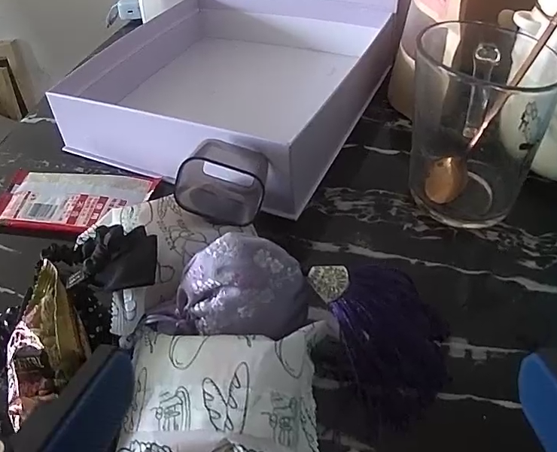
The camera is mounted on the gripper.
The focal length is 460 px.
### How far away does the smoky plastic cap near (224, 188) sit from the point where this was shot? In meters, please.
I'd say 0.244 m.

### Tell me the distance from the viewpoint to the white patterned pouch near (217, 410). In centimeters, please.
Approximately 16.9 cm.

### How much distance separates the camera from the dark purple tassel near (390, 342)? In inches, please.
It's roughly 8.0 in from the lens.

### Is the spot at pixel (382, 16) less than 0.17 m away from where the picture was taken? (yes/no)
No

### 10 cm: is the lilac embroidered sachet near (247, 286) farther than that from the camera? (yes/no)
Yes

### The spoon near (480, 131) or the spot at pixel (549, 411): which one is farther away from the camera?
The more distant is the spoon near (480, 131).

